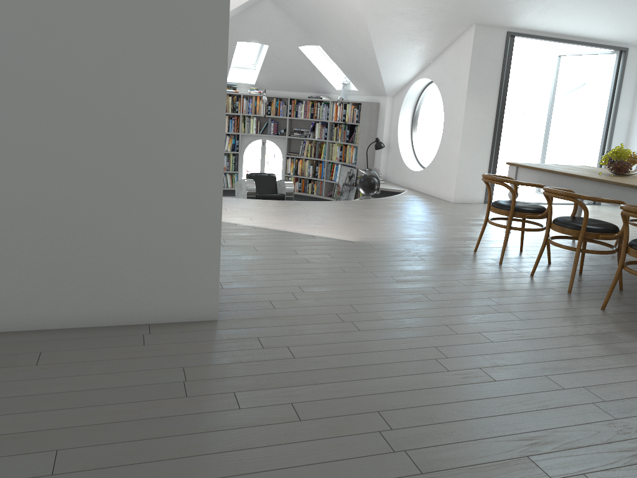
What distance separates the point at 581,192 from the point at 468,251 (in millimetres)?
1079

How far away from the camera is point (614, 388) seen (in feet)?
8.49

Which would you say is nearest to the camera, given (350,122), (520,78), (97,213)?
(97,213)

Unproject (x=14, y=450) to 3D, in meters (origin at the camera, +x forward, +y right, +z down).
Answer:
(1.83, -1.01, 0.76)

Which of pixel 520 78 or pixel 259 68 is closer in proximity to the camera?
pixel 259 68

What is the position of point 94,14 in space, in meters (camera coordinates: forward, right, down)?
(2.54, -1.03, -0.96)

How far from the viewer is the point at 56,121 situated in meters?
2.58

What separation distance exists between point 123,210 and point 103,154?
0.29 metres

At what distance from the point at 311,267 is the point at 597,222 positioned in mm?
2196

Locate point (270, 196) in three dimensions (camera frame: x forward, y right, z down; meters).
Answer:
(9.05, -0.79, -0.42)

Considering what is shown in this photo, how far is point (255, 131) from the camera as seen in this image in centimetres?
1113

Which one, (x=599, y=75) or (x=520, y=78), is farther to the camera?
(x=599, y=75)

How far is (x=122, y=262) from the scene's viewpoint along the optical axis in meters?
2.82

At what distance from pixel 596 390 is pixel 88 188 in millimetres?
2590

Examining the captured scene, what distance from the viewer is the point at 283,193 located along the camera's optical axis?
364 inches

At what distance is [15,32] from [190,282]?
4.70ft

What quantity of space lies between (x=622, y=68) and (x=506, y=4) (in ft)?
8.64

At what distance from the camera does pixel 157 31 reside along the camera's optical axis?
264 centimetres

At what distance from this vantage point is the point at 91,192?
106 inches

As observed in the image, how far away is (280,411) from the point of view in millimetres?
2187

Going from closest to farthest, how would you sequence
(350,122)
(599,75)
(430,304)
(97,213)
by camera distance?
(97,213)
(430,304)
(350,122)
(599,75)

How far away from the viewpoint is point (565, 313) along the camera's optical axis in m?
3.58

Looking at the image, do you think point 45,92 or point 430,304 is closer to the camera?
point 45,92
